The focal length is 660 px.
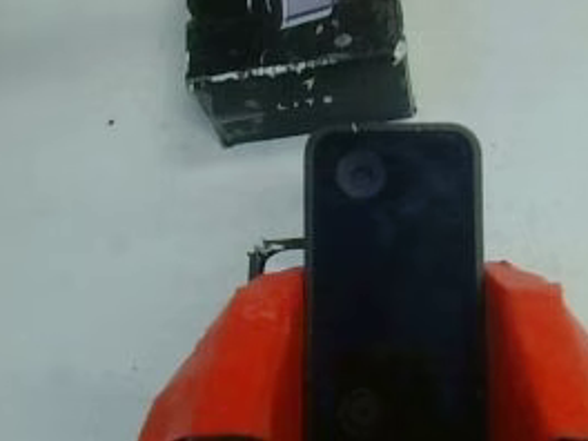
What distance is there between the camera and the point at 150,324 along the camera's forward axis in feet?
0.576

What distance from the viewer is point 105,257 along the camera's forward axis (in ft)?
0.619

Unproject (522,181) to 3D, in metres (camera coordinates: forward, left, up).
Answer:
(0.168, -0.058, 0.010)

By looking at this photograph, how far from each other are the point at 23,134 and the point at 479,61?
0.134 metres

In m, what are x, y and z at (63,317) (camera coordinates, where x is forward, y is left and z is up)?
(0.183, 0.060, -0.026)

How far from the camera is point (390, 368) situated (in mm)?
105

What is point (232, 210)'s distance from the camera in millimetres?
186

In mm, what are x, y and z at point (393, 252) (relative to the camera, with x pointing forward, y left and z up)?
(111, -16, -5)

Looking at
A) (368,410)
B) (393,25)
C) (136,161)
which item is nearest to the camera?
(368,410)

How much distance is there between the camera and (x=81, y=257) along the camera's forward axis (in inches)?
7.51

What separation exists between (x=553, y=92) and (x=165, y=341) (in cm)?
12.0

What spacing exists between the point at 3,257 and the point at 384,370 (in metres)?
0.132

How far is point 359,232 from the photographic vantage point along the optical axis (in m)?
0.113

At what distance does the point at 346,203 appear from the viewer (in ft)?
0.375

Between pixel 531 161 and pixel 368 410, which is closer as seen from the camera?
pixel 368 410

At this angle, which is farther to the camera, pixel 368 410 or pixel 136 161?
pixel 136 161

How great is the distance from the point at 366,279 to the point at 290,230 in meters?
0.069

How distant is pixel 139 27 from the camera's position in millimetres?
225

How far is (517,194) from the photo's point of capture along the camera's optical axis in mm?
166

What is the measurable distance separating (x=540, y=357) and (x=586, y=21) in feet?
0.438

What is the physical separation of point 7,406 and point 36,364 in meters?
0.012

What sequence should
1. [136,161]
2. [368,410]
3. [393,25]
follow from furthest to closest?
[136,161] > [393,25] > [368,410]
